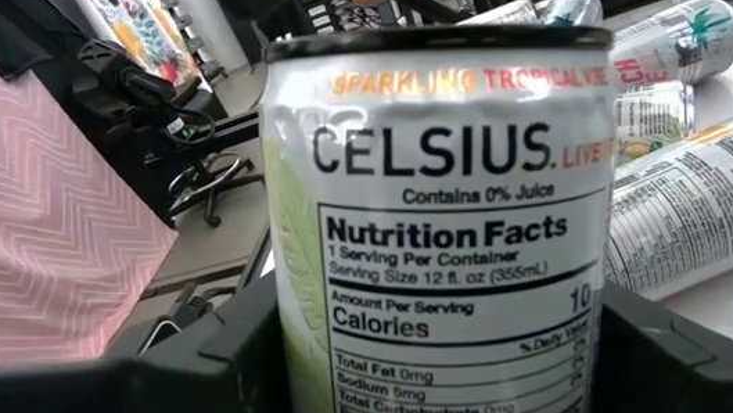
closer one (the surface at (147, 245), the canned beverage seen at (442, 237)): the canned beverage seen at (442, 237)
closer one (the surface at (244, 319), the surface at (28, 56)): the surface at (244, 319)
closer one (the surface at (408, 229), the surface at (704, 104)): the surface at (408, 229)
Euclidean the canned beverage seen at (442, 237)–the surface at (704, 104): 34 cm
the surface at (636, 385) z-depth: 7 cm
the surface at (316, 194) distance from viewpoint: 6 cm
